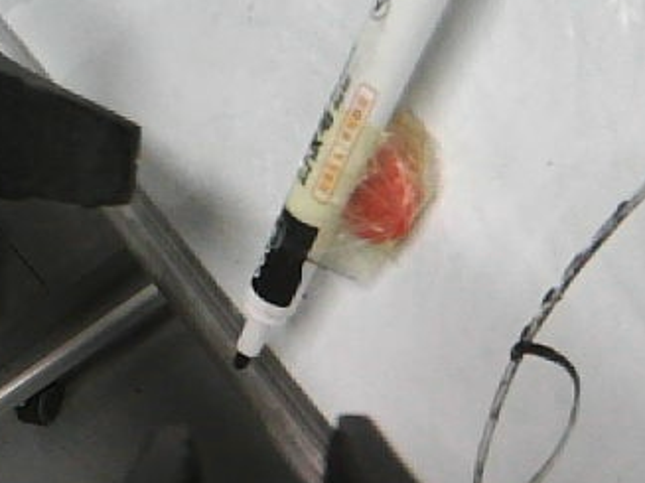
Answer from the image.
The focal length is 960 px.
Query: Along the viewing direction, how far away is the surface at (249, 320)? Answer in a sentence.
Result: Seen from the camera, the surface at (249, 320) lies at a depth of 26.6 cm.
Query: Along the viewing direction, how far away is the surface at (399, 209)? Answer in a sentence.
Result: Seen from the camera, the surface at (399, 209) lies at a depth of 25.2 cm.
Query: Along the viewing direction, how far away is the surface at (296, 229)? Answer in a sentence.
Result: Seen from the camera, the surface at (296, 229) lies at a depth of 25.3 cm.
